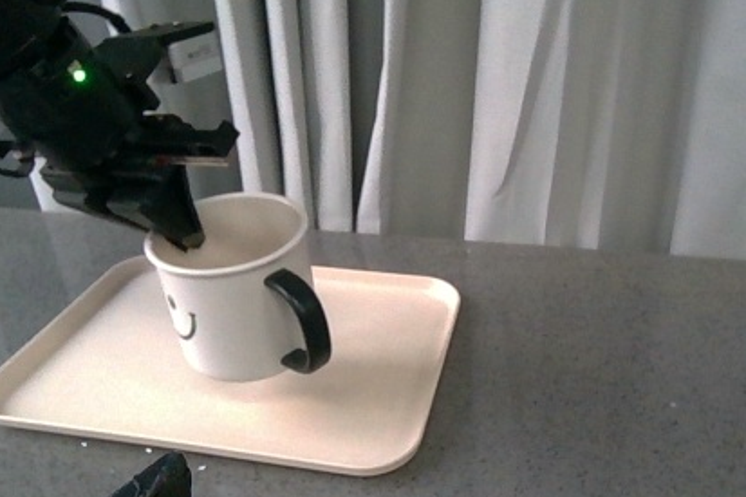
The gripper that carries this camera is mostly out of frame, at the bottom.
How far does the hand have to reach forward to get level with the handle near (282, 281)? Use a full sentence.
The forward distance from the fingertips along the gripper's axis to the handle near (282, 281) is 0.282 metres.
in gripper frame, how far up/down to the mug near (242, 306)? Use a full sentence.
In gripper coordinates, the vertical correction needed to align with the mug near (242, 306) is 0.128 metres down.
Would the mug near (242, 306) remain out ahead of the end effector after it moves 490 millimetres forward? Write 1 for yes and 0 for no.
0
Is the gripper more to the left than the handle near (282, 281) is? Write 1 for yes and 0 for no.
0
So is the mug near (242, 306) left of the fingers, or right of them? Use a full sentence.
With the gripper as reference, the mug near (242, 306) sits to the left.
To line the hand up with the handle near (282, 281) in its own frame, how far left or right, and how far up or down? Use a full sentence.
Aligning the claw with the handle near (282, 281) in the tool frame takes 0.092 metres left and 0.115 metres down.
